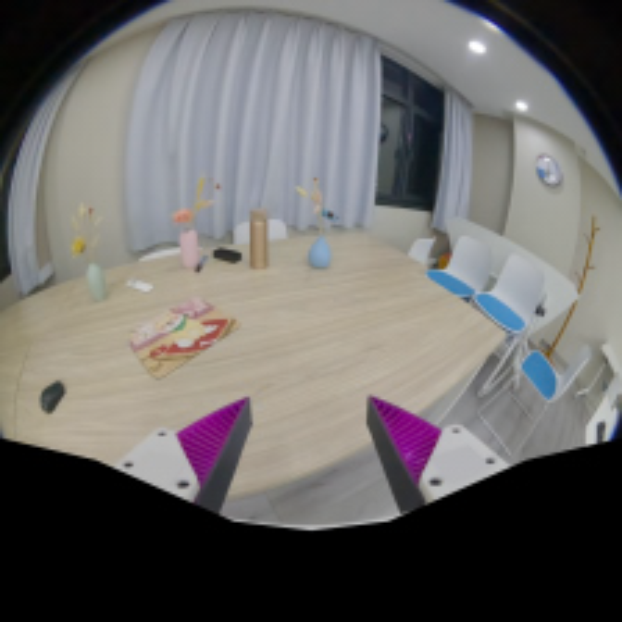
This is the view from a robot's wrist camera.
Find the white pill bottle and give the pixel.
I can't spot any white pill bottle.

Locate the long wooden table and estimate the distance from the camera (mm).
306,348, 535 millimeters

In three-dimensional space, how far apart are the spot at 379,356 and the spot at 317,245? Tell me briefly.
~485 millimeters

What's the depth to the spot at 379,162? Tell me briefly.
1778 millimeters, roughly.

